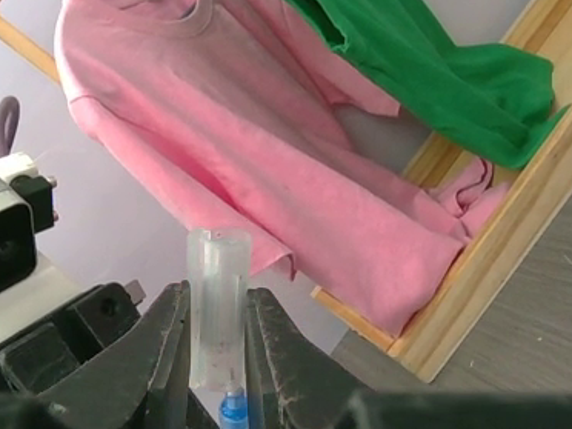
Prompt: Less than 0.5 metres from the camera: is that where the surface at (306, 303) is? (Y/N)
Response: N

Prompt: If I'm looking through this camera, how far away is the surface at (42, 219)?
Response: 24.0 centimetres

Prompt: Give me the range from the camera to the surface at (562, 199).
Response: 62.2 centimetres

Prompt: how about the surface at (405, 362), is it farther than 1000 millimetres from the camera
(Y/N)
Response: N

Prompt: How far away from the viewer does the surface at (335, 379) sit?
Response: 8.7 centimetres

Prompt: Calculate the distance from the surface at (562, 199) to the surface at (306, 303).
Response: 34.2 centimetres

